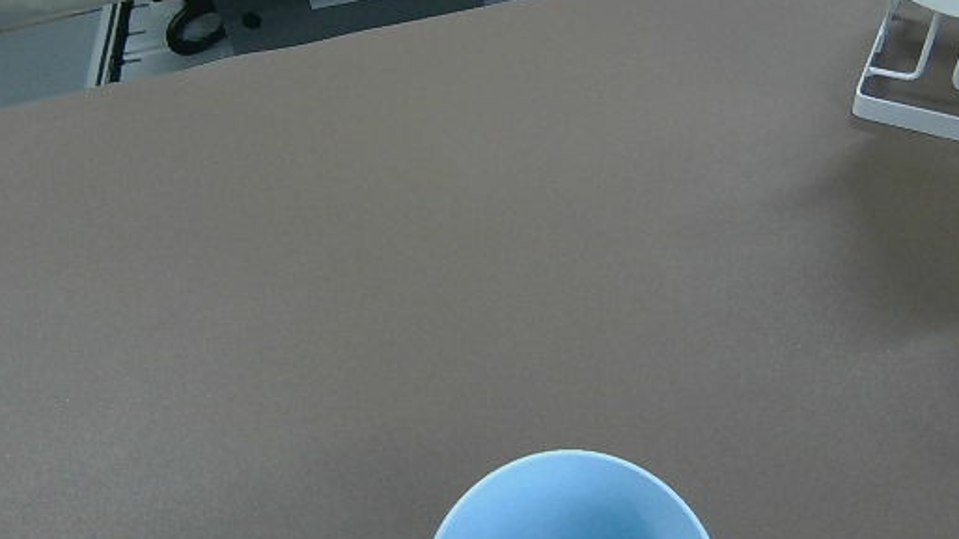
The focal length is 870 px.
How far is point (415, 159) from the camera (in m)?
0.462
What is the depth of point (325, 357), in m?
0.375
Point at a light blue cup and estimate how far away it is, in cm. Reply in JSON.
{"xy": [562, 521], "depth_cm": 25.5}
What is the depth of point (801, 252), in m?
0.388
